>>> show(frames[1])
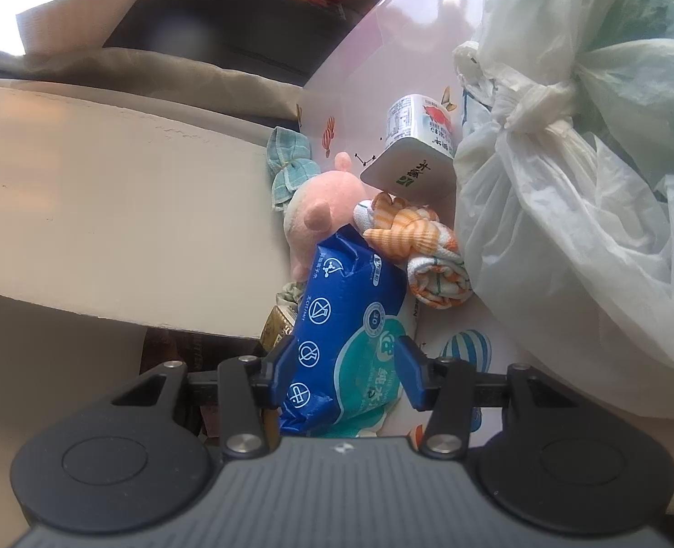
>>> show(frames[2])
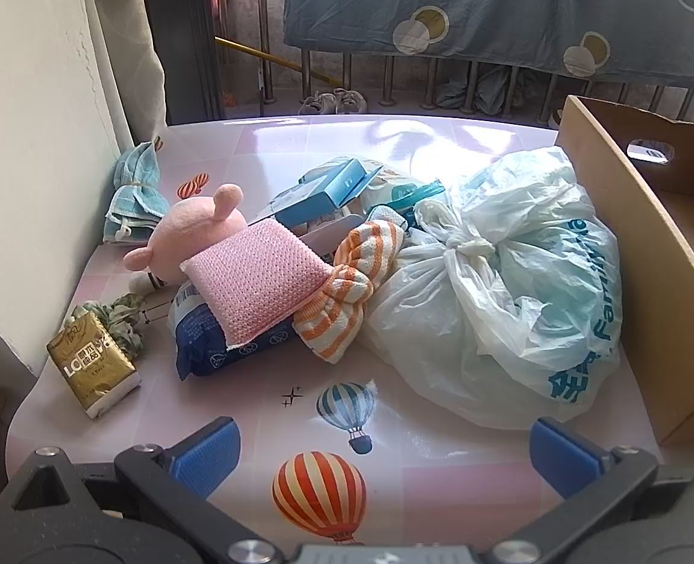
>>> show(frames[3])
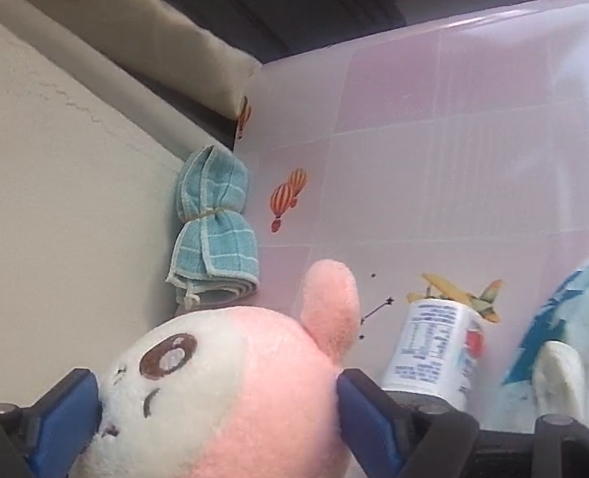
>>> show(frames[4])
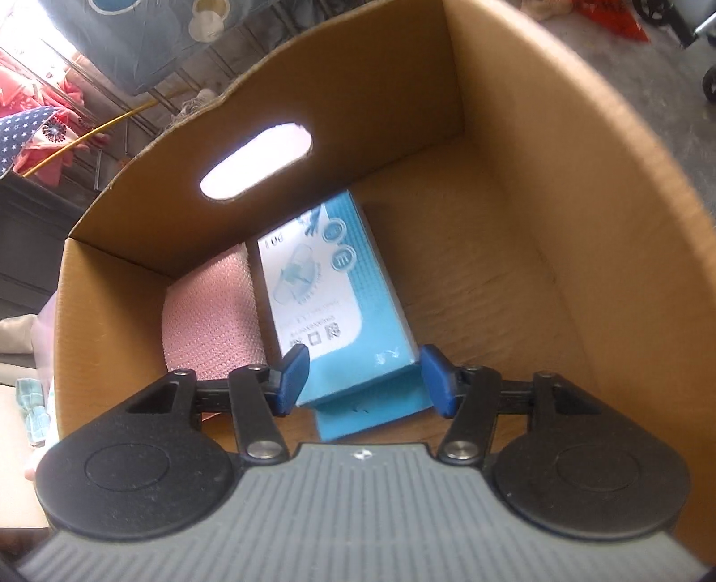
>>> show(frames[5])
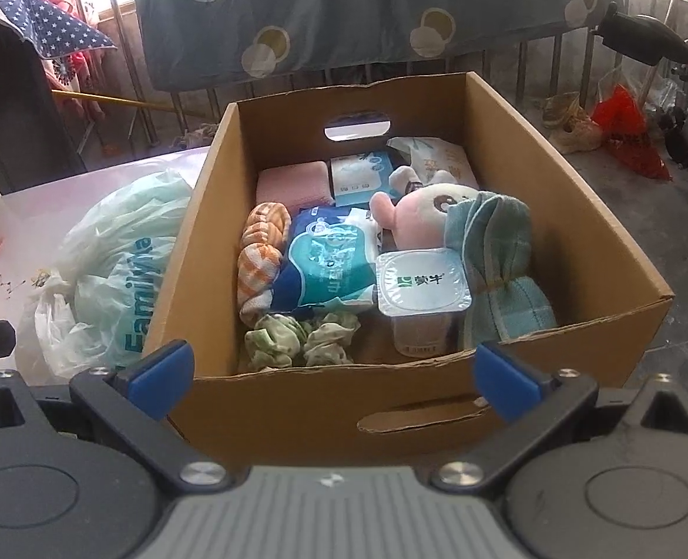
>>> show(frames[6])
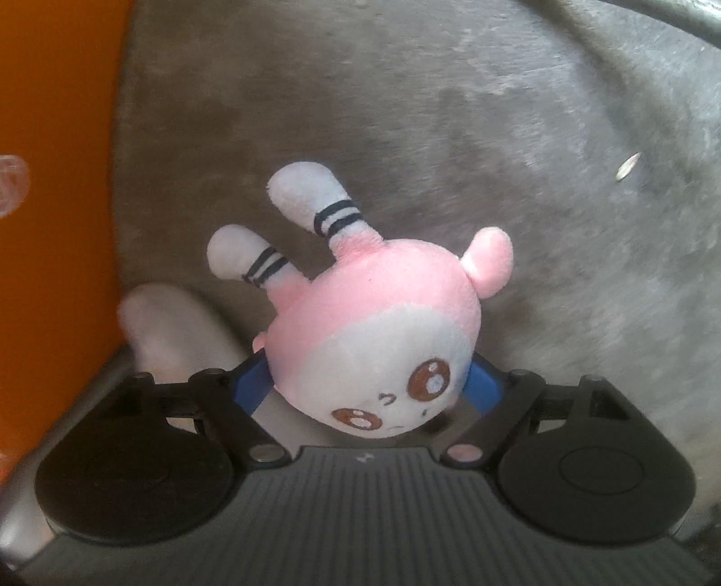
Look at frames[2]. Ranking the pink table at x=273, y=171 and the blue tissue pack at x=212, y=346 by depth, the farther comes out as the pink table.
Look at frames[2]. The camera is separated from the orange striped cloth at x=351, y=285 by 31.7 centimeters.
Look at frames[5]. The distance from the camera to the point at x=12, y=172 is 76.2 centimeters.
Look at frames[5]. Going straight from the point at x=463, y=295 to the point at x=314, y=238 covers 13.4 centimeters.
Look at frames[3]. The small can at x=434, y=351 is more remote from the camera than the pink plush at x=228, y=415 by 22.2 centimeters.
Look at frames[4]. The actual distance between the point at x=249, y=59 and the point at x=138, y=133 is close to 54.4 centimeters.
